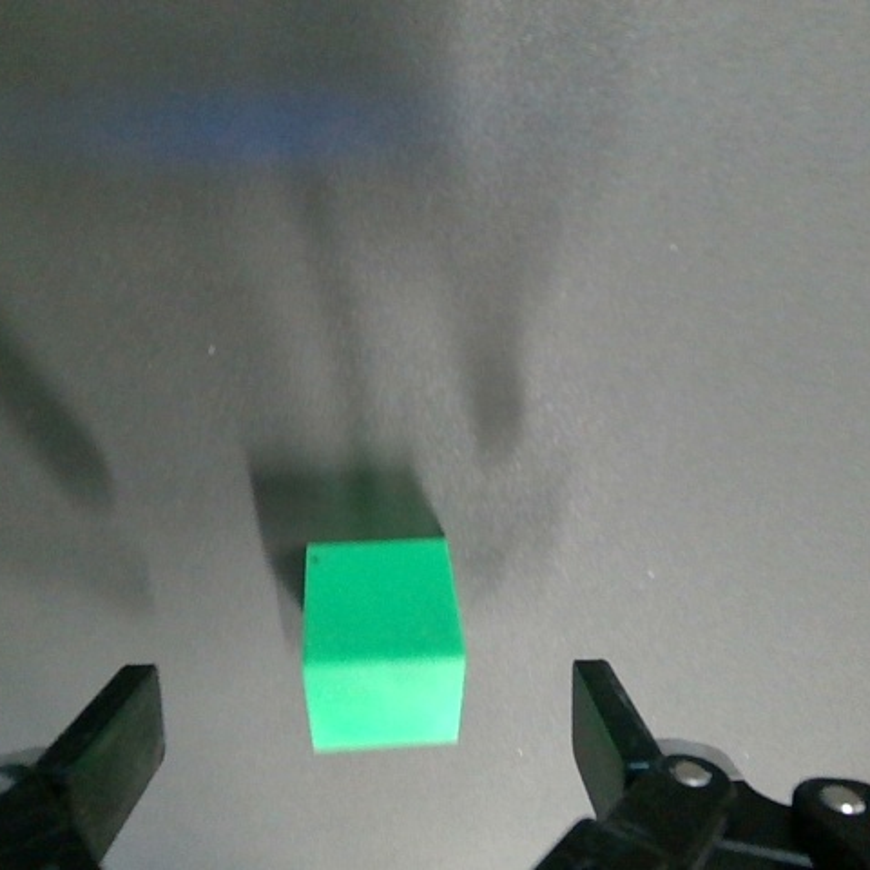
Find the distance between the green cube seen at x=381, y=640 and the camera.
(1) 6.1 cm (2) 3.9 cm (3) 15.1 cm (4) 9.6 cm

3

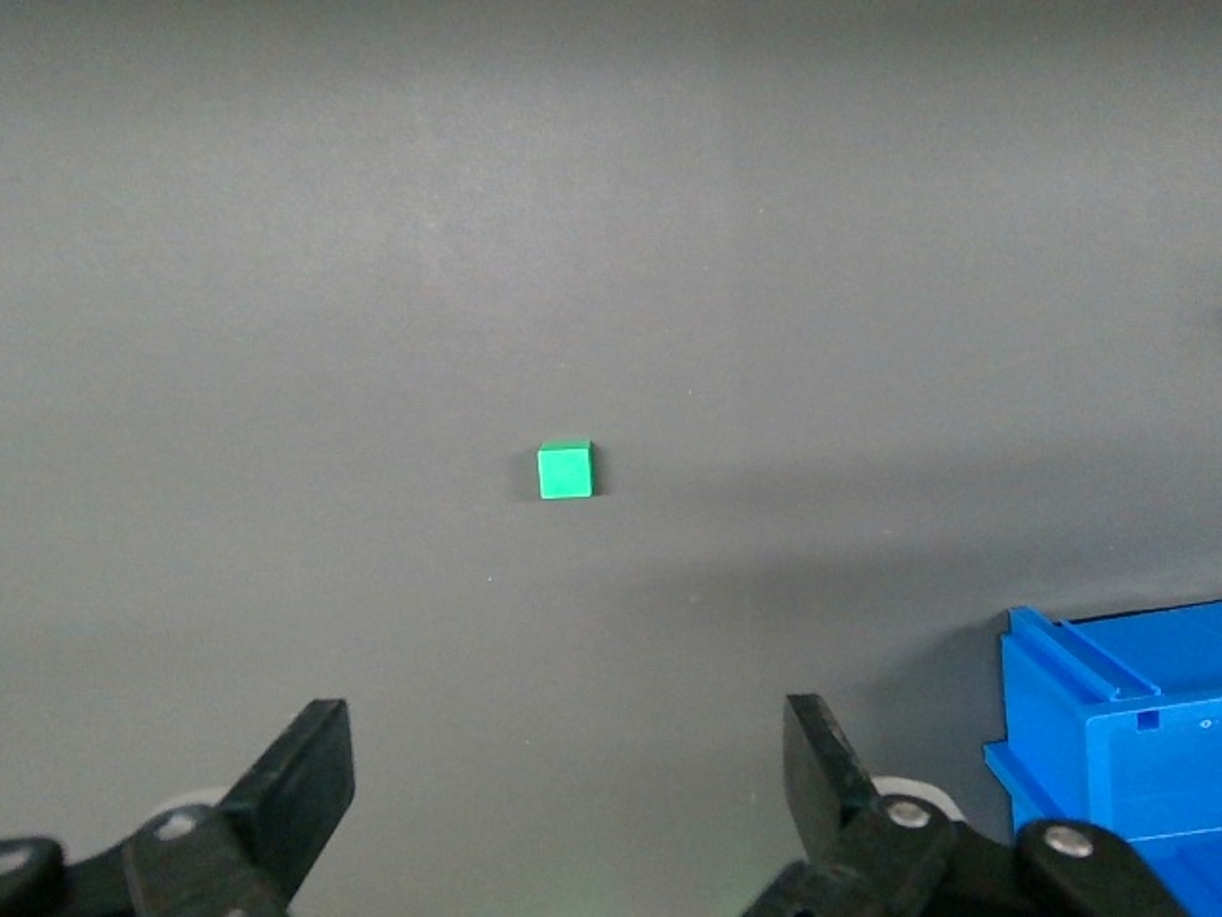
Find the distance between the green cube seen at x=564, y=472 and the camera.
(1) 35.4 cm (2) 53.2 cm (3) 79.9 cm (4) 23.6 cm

2

